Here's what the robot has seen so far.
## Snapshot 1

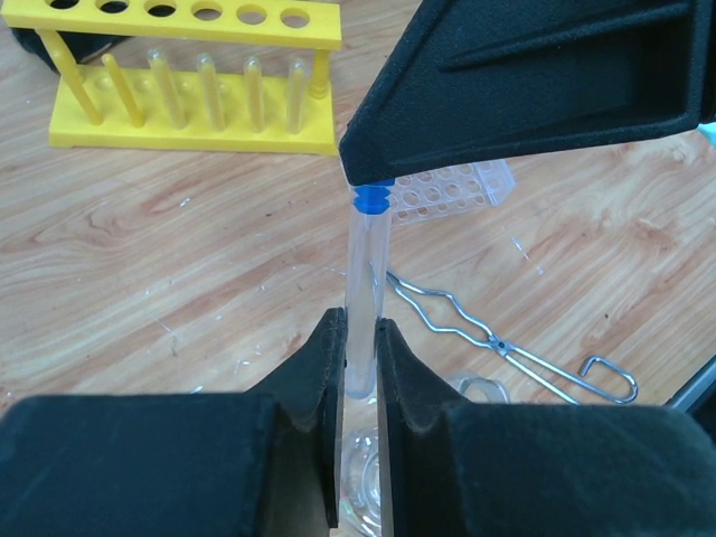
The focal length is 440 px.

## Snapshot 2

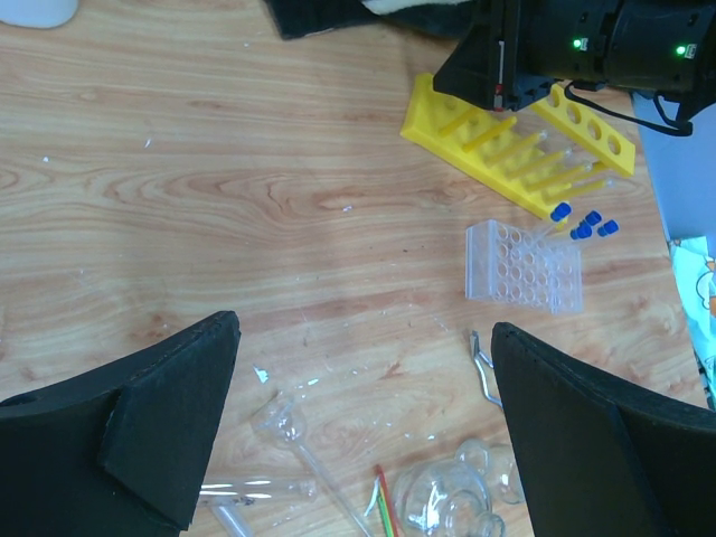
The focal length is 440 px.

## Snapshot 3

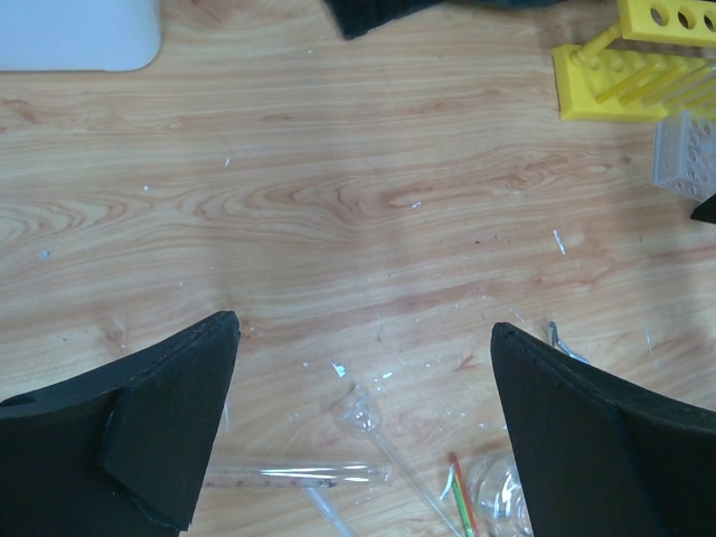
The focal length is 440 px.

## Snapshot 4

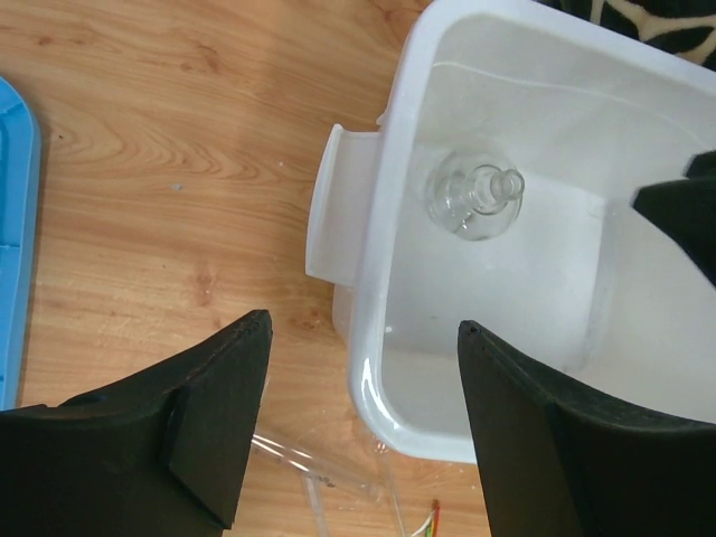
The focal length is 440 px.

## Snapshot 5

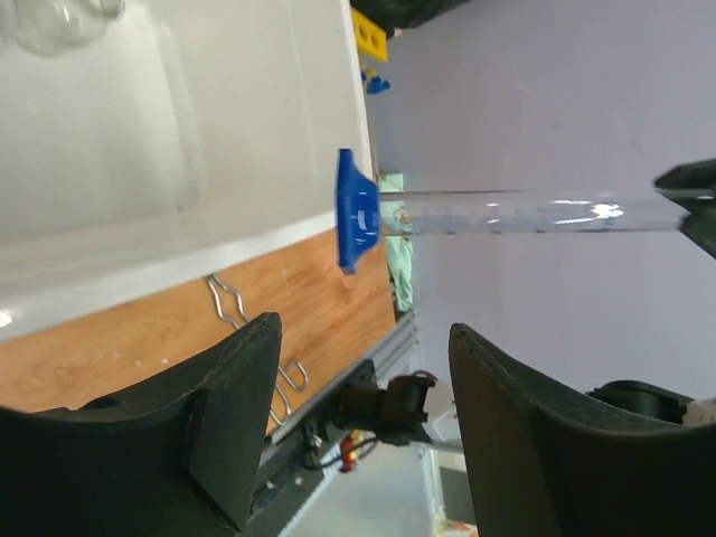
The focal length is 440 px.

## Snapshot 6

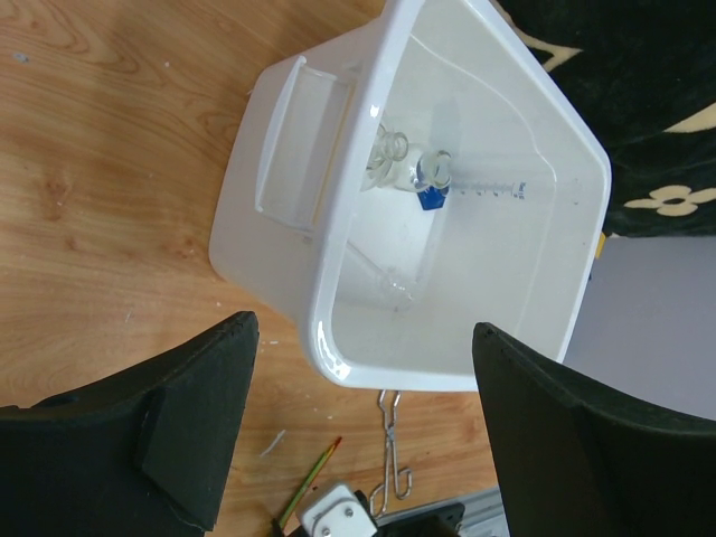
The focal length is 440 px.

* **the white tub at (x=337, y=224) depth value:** 207 millimeters.
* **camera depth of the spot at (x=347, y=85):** 223 millimeters.
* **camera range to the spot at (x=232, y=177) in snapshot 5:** 428 millimeters.
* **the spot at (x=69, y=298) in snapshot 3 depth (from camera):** 310 millimeters.
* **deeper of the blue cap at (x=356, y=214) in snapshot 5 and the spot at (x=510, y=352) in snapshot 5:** The spot at (x=510, y=352) in snapshot 5.
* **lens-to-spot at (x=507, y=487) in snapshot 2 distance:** 423 millimeters.
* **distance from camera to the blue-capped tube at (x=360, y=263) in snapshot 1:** 135 millimeters.
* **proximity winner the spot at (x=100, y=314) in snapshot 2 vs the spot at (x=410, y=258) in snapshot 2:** The spot at (x=100, y=314) in snapshot 2.
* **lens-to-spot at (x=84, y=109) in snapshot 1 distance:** 339 millimeters.
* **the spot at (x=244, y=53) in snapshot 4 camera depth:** 352 millimeters.
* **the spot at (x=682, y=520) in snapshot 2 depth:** 62 millimeters.
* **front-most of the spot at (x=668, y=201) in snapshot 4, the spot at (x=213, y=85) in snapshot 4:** The spot at (x=668, y=201) in snapshot 4.
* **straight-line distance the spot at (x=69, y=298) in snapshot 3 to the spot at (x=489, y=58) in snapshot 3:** 428 millimeters.
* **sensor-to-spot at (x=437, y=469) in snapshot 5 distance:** 1000 millimeters.
